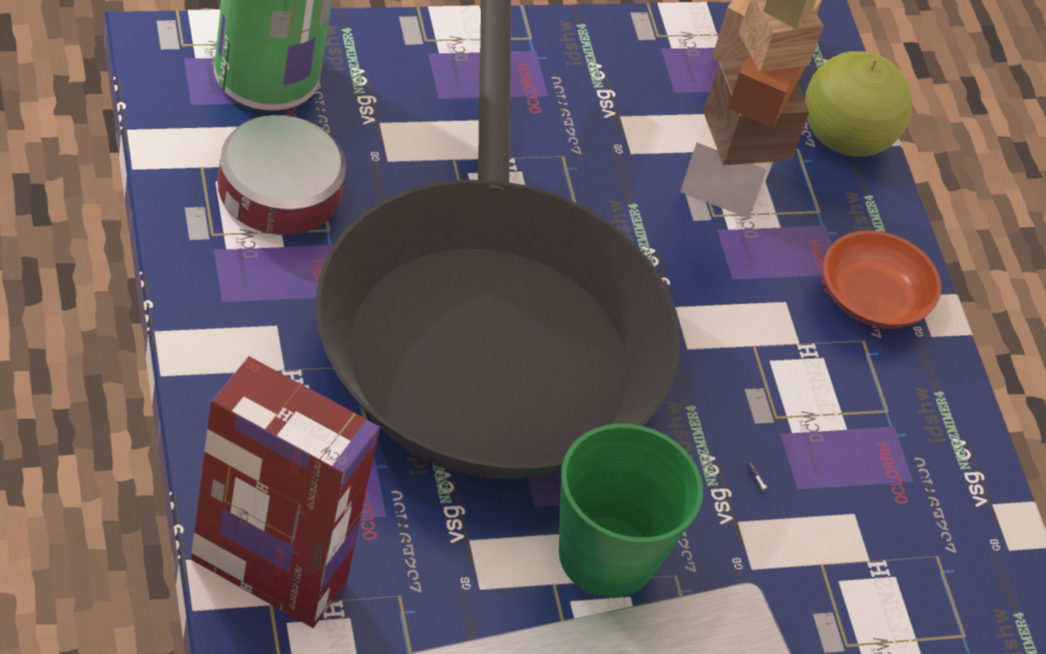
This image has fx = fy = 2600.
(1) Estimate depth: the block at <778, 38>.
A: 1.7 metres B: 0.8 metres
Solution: A
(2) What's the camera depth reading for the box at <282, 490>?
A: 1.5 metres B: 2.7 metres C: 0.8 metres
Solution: A
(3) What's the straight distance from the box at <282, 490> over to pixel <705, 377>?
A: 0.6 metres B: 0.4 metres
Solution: B
